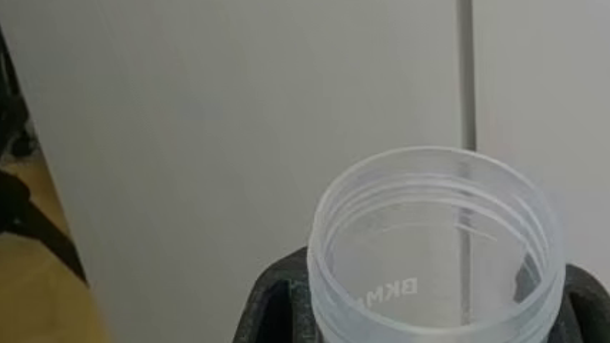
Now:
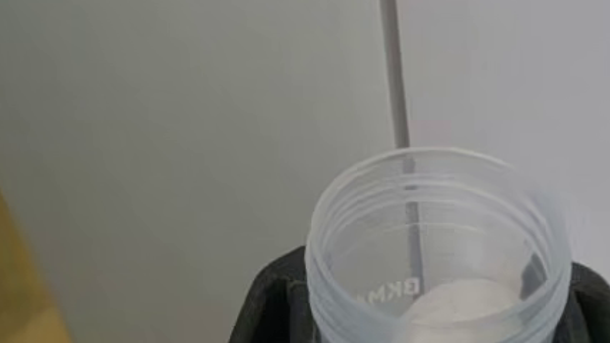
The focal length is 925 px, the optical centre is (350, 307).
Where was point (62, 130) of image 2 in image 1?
[180, 308]
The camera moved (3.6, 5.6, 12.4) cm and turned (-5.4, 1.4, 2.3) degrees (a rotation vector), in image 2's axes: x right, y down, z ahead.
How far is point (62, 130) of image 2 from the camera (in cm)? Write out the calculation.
Same point in image 1: (180, 308)
Lens distortion: small
Corrected for the turn = (180, 308) rotated by (5.4, -1.4, -2.3) degrees = (154, 228)
Shift in y = 228 - 130 = 98 px
Pixels from centre = 228 - 307 = -79 px
Depth = (focal length * move down - pixels from centre * move ahead) / shift = (925 * 5.6 - (-79) * 12.4) / 98 = (5180 - (-979.6)) / 98 = 6159.6 / 98 = 62.9 cm
